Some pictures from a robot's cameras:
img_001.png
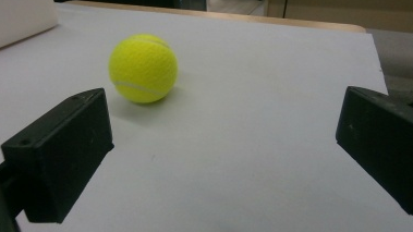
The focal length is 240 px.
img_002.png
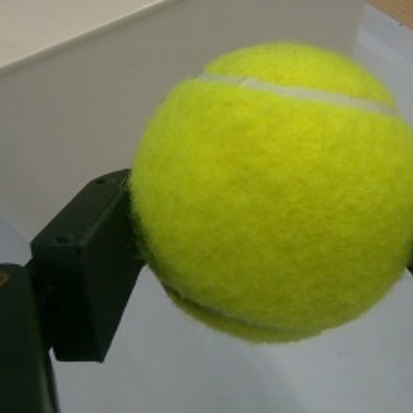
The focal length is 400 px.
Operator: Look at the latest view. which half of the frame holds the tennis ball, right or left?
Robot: Right.
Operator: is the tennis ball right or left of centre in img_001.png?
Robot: Left.
